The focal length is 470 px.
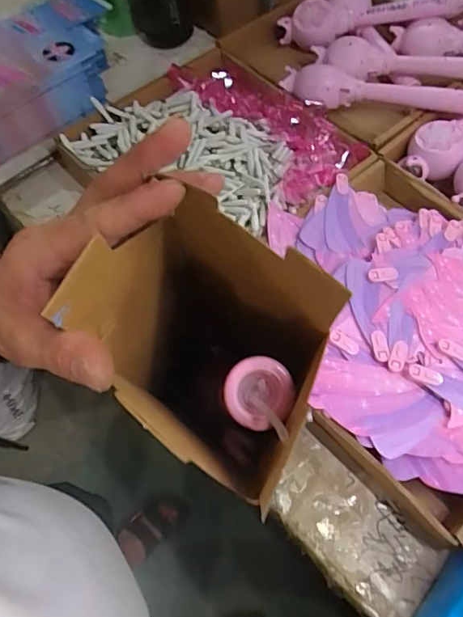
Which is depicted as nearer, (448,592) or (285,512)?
(448,592)

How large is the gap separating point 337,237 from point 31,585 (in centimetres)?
49.1

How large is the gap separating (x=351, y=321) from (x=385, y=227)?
154 mm

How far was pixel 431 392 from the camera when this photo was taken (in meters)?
0.508

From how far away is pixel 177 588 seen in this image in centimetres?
106.5

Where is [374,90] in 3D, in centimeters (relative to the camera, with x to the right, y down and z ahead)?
(24.1, -36.7, 75.1)

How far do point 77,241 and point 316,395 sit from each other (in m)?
0.365

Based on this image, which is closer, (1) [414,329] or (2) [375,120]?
(1) [414,329]

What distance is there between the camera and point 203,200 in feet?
0.672

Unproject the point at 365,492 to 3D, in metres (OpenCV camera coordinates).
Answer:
(0.148, 0.198, 0.516)

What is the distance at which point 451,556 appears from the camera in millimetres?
471

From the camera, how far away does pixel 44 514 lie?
0.325m

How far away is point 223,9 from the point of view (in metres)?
0.954

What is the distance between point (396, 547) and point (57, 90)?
815mm

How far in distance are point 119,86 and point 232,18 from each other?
0.290m

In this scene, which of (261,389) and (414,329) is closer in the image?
(261,389)

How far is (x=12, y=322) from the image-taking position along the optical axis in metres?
0.221

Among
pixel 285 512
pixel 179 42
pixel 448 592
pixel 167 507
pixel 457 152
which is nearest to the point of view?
pixel 448 592

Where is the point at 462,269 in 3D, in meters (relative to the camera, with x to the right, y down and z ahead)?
(0.294, -0.050, 0.574)

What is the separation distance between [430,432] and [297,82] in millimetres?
602

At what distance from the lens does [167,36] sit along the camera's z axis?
921 mm

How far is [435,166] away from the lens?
0.680 metres

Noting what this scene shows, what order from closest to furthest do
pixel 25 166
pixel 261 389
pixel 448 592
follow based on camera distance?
pixel 261 389
pixel 448 592
pixel 25 166
